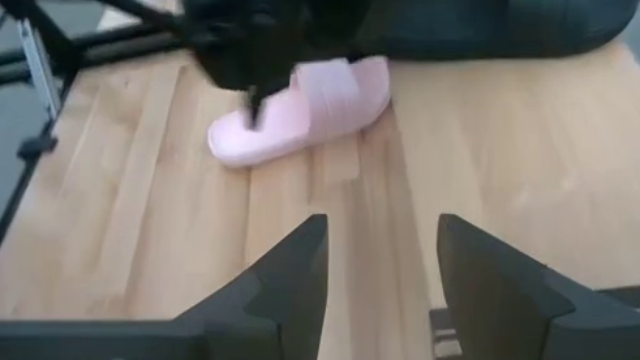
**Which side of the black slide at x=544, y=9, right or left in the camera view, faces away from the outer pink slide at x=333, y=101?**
right

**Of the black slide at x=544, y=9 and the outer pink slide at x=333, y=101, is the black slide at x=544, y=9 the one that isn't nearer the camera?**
no

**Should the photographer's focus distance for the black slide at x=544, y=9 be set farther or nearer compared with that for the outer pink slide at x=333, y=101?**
nearer

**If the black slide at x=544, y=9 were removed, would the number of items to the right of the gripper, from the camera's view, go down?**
yes

